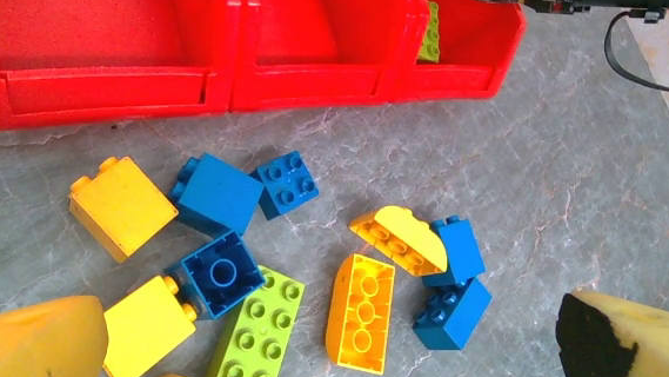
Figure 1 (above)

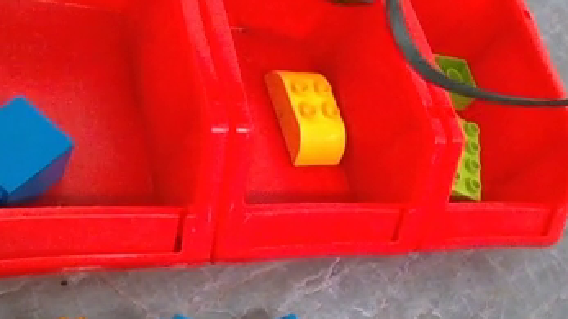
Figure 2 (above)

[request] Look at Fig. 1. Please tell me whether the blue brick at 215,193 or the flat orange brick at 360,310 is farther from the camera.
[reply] The flat orange brick.
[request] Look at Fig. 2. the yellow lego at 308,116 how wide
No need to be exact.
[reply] 36 millimeters.
